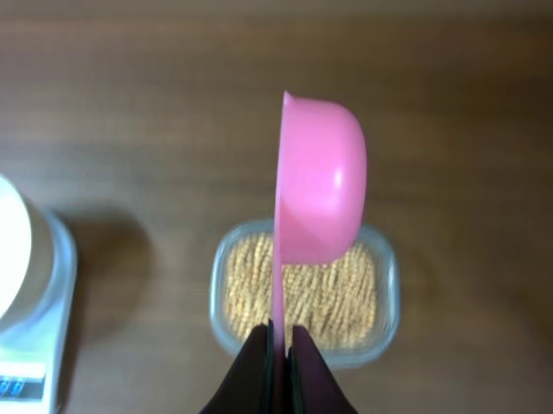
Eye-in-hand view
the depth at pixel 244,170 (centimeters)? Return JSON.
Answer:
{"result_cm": 42.8}
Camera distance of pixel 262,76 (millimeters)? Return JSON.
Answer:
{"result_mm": 462}
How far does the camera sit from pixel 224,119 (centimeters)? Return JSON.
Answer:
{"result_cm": 44.8}
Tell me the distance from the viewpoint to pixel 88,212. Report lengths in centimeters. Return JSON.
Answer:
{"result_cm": 42.5}
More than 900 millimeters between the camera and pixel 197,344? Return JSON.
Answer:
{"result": false}
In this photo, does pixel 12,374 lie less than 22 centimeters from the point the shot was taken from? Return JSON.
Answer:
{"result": false}
